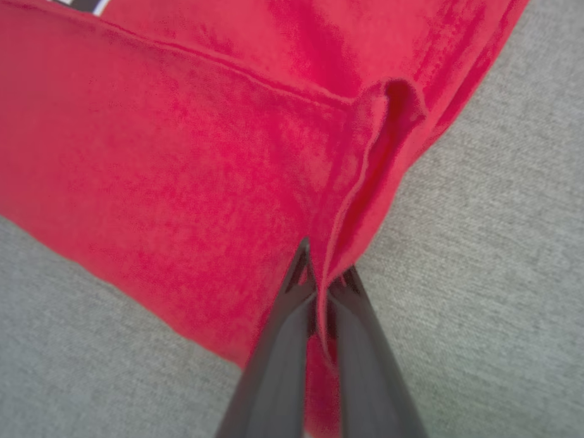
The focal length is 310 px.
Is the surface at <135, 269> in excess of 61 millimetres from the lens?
Yes.

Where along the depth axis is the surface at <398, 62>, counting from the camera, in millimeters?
102 millimetres.

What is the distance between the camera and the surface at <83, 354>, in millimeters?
119 millimetres.

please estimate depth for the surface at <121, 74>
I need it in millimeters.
118 millimetres.

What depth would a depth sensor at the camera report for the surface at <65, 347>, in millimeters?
121 millimetres.

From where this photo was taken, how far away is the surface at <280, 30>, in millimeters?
110 millimetres.

